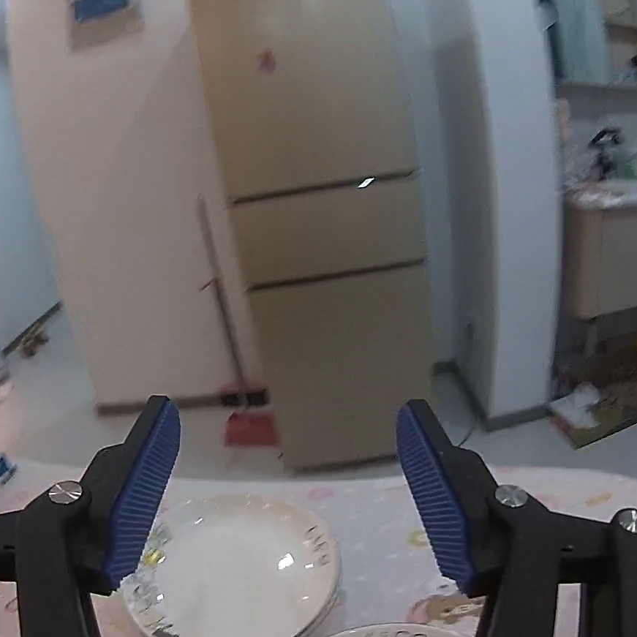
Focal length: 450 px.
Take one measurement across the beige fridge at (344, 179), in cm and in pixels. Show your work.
Physical span ≈ 50.7 cm
Opposite edges: (228, 201), (416, 166)
Apparent span = √((416 − 228)² + (201 − 166)²) = 191 px
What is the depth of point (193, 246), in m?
1.716
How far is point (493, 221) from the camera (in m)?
1.255
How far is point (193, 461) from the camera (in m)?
1.593
